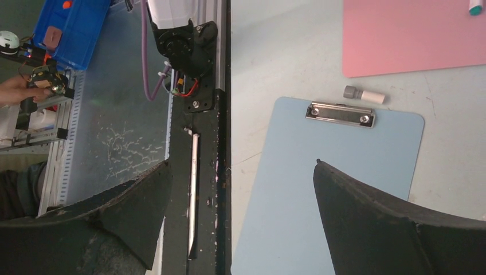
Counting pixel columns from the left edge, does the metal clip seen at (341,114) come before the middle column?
no
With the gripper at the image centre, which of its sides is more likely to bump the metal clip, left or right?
right
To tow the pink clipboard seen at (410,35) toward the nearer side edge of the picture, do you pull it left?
no
